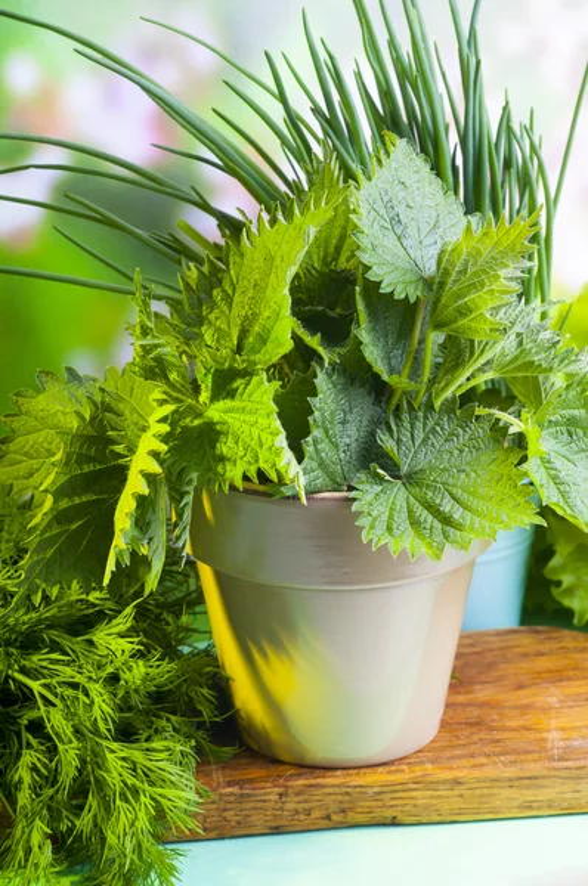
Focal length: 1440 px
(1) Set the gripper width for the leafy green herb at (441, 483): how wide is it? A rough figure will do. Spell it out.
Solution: six centimetres
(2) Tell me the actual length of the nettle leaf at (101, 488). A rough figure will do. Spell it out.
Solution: eight centimetres
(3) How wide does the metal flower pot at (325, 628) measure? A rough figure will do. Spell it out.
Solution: thirteen centimetres
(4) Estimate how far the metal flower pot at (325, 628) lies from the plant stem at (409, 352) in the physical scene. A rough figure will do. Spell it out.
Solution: twelve centimetres
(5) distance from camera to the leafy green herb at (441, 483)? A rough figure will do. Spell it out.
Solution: fifty-eight centimetres
